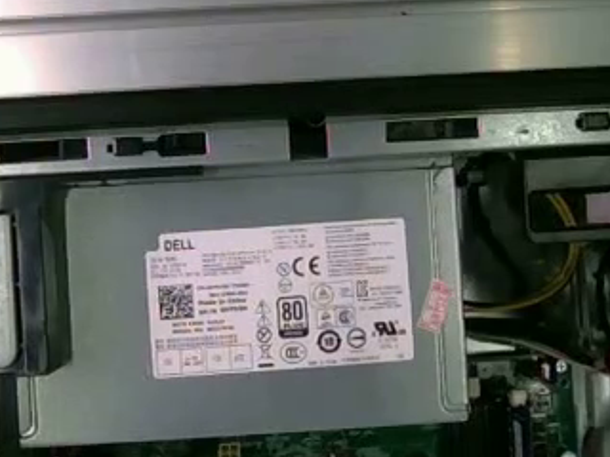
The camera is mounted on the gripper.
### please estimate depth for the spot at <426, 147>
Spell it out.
Twenty-two centimetres

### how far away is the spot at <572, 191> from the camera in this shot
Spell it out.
Twenty-four centimetres

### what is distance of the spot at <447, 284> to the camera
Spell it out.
Twenty-three centimetres

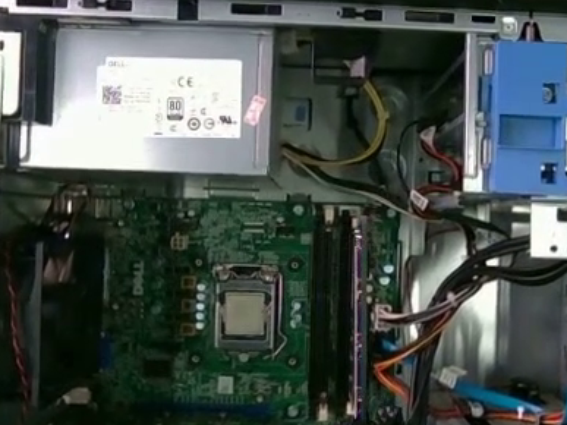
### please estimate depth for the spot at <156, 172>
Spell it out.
Thirty-three centimetres

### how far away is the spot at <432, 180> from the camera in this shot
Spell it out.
Forty-six centimetres

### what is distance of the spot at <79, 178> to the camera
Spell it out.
Thirty-eight centimetres

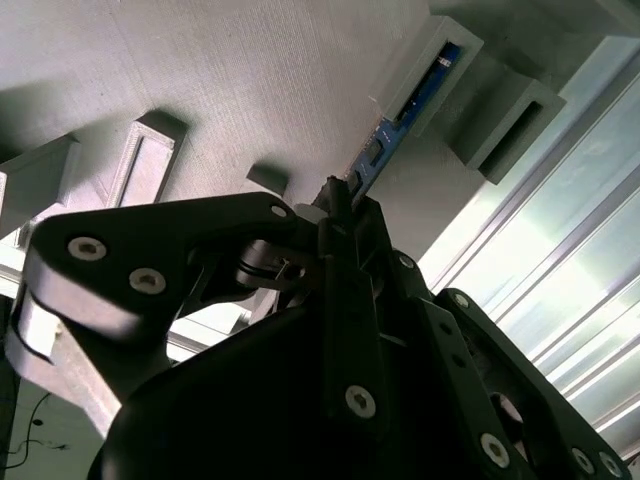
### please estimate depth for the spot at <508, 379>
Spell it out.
Ten centimetres

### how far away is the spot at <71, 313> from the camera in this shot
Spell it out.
Seven centimetres

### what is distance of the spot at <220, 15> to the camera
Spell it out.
Fourteen centimetres

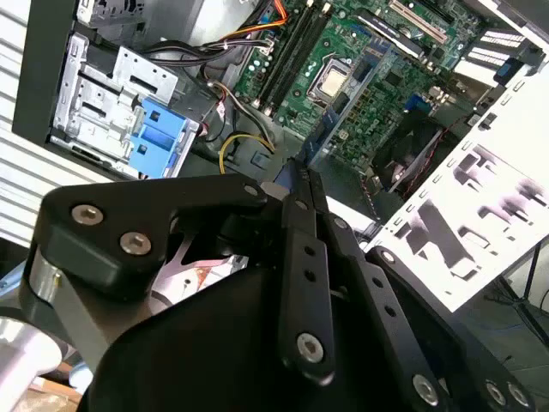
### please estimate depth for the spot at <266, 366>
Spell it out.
Seven centimetres

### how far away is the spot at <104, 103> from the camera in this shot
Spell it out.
Thirty-five centimetres

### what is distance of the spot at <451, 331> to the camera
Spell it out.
Ten centimetres

